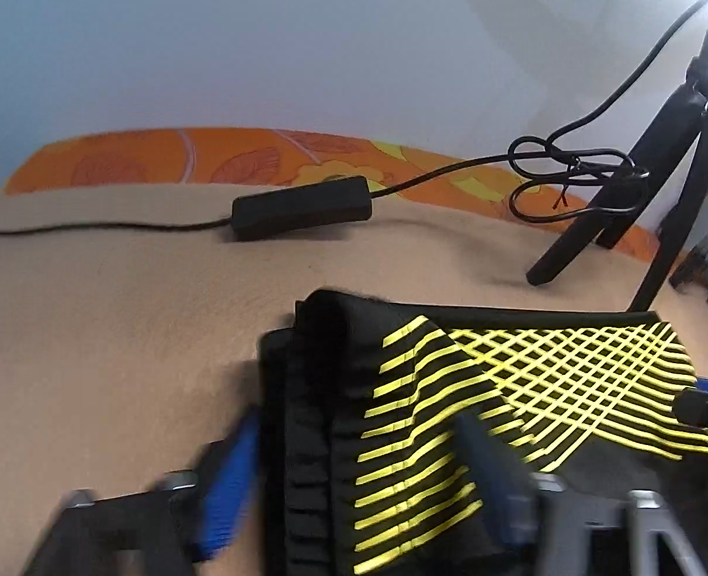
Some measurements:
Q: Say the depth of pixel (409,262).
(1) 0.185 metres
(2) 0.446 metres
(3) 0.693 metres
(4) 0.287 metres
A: (1)
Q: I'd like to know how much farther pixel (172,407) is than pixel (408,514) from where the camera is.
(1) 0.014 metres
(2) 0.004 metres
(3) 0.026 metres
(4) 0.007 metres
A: (3)
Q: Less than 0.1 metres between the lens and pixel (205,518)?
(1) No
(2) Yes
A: (2)
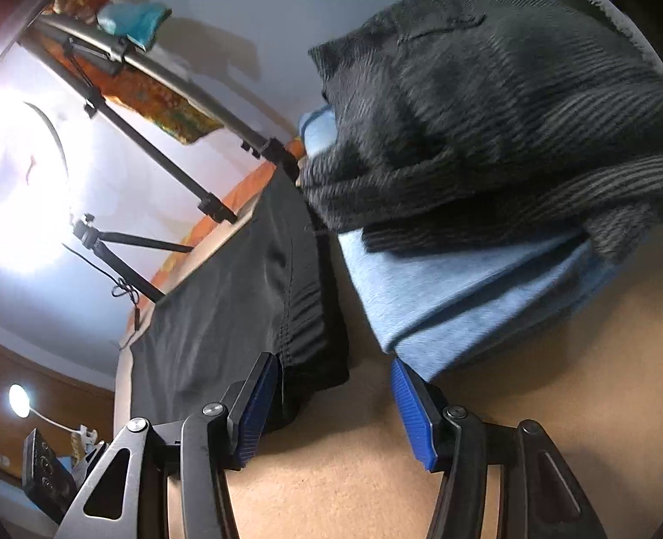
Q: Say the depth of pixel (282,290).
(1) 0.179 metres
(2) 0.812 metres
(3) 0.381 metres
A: (1)
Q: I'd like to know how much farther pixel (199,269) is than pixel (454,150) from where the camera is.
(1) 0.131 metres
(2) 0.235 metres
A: (2)
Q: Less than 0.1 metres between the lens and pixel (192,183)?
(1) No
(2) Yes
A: (1)
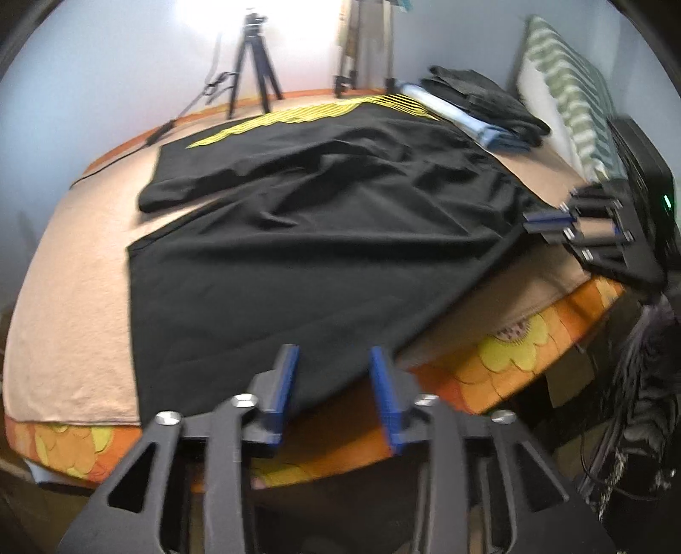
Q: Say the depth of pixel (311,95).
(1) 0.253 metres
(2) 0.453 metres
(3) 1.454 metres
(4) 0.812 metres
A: (2)
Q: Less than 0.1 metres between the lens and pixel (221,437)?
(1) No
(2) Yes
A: (2)
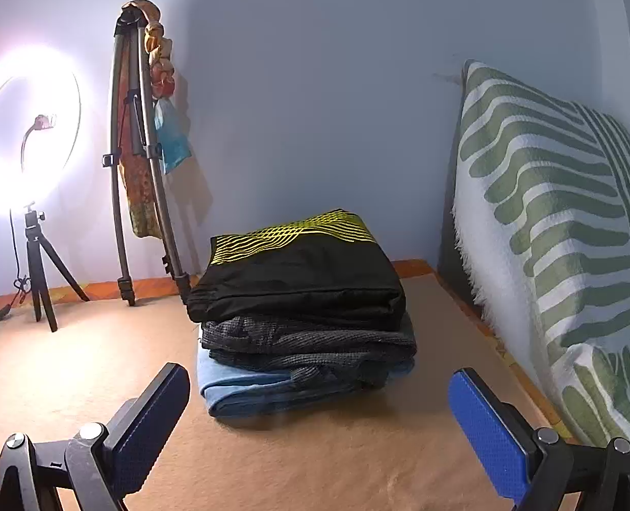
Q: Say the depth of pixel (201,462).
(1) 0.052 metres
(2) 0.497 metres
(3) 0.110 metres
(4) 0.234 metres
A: (4)
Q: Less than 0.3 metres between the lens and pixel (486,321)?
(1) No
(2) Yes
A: (1)
